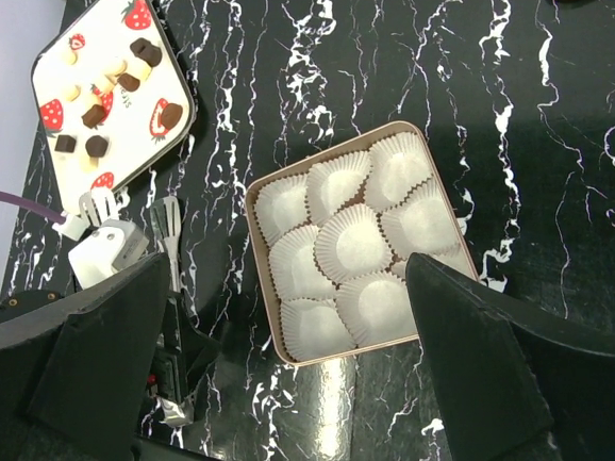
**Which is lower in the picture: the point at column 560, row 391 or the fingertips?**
the point at column 560, row 391

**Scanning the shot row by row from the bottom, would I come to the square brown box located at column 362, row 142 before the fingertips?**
no

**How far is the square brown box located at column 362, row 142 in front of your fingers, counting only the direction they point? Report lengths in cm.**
22.5 centimetres

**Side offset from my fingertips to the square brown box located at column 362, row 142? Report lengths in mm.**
70 millimetres right

